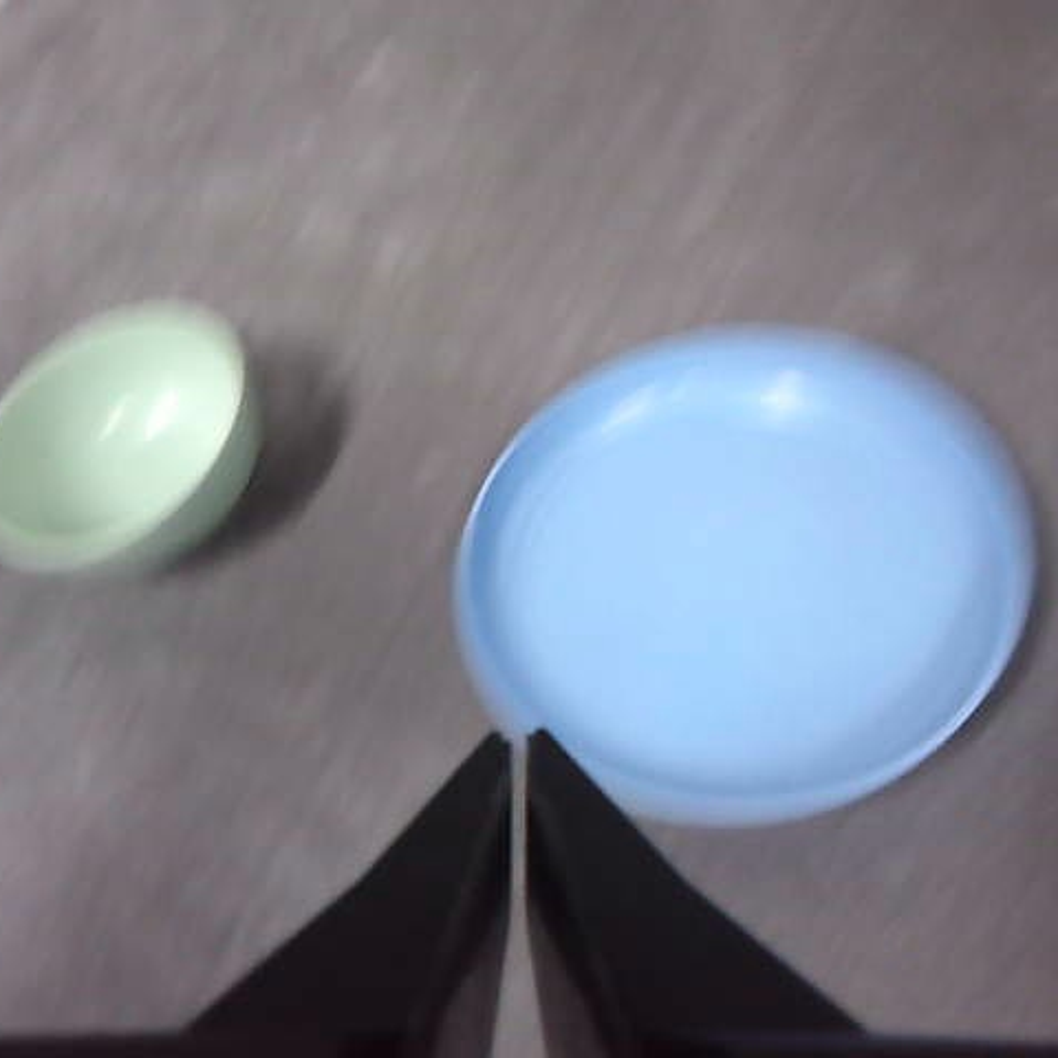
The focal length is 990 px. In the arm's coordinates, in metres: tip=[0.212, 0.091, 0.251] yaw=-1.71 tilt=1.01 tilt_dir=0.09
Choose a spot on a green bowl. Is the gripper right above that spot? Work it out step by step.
Green bowl: pixel (115, 450)
Where the gripper would land: (760, 1029)
Gap right in the image ≈ -0.280 m
Gap up in the image ≈ 0.266 m
Image right, in the arm's axes = (cos(yaw), sin(yaw)) = (cos(-1.71), sin(-1.71)) = (-0.139, -0.990)
Image up, in the arm's axes = (-sin(yaw), cos(yaw)) = (0.990, -0.139)
Move = gap right × image right + gap up × image up = -0.280 × (-0.139, -0.990) + 0.266 × (0.990, -0.139) = (0.302, 0.240) m
New position = tip + move = (0.212, 0.091) + (0.302, 0.240) = (0.514, 0.331) m
Length of the move = √(0.302² + 0.240²) = 0.386 m
Lined up (within 0.02 m)? 0.386 ≥ 0.02, so no
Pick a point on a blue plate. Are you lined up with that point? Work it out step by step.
Blue plate: pixel (748, 556)
Where the gripper would land: (760, 1029)
Gap right in the image ≈ 0.018 m
Gap up in the image ≈ 0.161 m
Image right, in the arm's axes = (cos(yaw), sin(yaw)) = (cos(-1.71), sin(-1.71)) = (-0.139, -0.990)
Image up, in the arm's axes = (-sin(yaw), cos(yaw)) = (0.990, -0.139)
Move = gap right × image right + gap up × image up = 0.018 × (-0.139, -0.990) + 0.161 × (0.990, -0.139) = (0.157, -0.040) m
New position = tip + move = (0.212, 0.091) + (0.157, -0.040) = (0.369, 0.051) m
Length of the move = √(0.157² + (-0.040)²) = 0.162 m
Lined up (within 0.02 m)? 0.162 ≥ 0.02, so no
